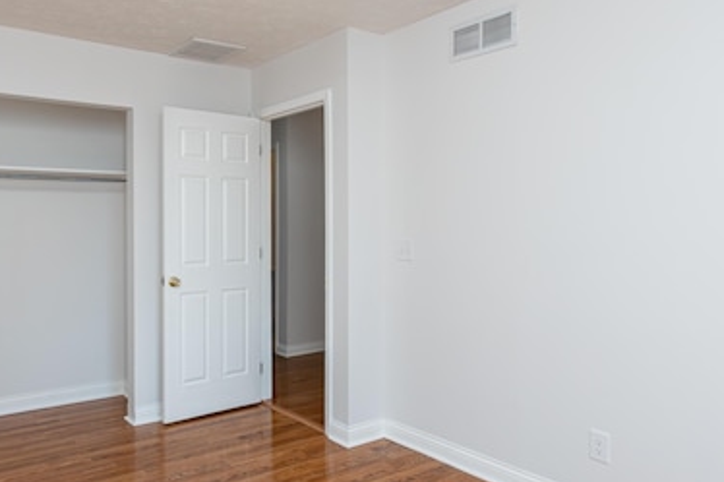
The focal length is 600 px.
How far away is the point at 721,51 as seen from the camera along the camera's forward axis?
98.6 inches

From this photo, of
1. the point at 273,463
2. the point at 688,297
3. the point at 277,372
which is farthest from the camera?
the point at 277,372

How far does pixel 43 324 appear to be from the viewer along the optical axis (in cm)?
397

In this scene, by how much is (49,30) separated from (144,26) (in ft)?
1.91

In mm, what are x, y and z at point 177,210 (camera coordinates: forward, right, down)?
(3790, -1222, -203)

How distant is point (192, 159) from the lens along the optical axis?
3.86 metres

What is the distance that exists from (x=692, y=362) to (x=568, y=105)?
3.93 feet

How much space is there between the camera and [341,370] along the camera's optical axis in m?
3.65

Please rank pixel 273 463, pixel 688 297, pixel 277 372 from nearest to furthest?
pixel 688 297 < pixel 273 463 < pixel 277 372

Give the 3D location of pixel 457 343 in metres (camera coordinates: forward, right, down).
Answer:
(3.40, 0.50, 0.56)

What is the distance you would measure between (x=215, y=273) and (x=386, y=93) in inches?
63.8

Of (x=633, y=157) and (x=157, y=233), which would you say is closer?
(x=633, y=157)

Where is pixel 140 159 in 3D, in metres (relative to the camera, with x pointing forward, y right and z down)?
(3.80, -1.48, -0.54)

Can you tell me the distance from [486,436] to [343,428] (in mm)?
840

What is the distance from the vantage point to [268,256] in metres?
4.38

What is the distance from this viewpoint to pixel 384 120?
12.4 ft

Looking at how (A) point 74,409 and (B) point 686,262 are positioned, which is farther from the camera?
(A) point 74,409

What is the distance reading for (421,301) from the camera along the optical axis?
3.59 metres

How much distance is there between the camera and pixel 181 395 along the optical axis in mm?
3825

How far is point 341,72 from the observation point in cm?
365

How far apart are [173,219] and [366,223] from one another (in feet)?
4.11

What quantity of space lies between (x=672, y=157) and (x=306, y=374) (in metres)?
3.51
